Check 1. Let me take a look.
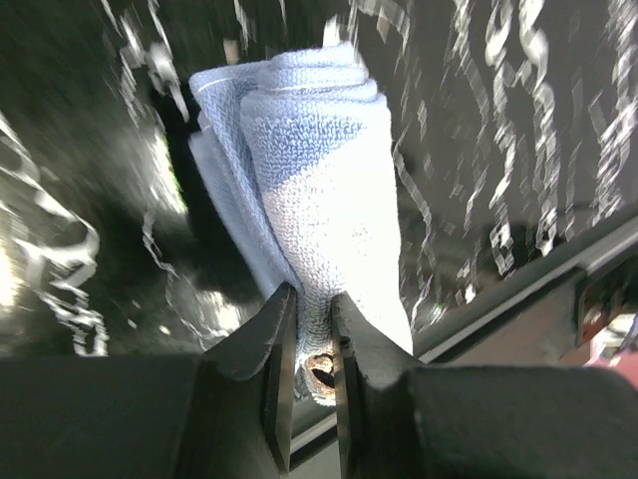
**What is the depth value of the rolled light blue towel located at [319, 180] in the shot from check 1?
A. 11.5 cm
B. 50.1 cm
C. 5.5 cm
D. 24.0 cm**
A. 11.5 cm

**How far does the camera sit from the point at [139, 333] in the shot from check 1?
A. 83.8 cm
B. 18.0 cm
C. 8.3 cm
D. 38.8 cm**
B. 18.0 cm

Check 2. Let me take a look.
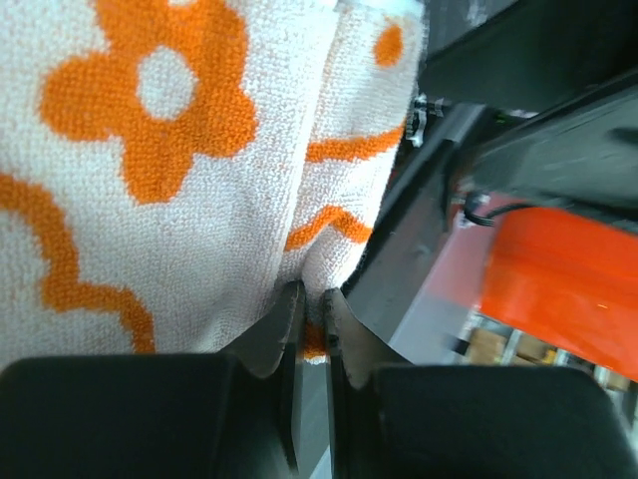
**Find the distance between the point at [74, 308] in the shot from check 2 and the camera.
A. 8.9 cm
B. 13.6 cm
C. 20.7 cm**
A. 8.9 cm

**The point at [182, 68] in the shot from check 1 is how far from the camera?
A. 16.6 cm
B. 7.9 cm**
A. 16.6 cm

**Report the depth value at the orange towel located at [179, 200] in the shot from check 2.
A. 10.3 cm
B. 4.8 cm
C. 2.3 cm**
A. 10.3 cm

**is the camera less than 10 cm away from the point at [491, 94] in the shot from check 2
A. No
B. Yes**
A. No

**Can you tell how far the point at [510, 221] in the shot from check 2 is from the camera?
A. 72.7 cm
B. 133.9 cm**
A. 72.7 cm

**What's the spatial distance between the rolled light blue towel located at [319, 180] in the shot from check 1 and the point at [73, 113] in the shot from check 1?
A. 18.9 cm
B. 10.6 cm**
B. 10.6 cm

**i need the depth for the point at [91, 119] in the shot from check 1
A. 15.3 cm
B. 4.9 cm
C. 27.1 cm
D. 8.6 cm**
A. 15.3 cm

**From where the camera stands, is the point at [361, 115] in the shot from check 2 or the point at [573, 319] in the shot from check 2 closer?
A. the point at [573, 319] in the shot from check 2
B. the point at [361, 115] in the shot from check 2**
B. the point at [361, 115] in the shot from check 2

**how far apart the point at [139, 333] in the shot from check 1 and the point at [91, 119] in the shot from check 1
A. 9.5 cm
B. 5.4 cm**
A. 9.5 cm

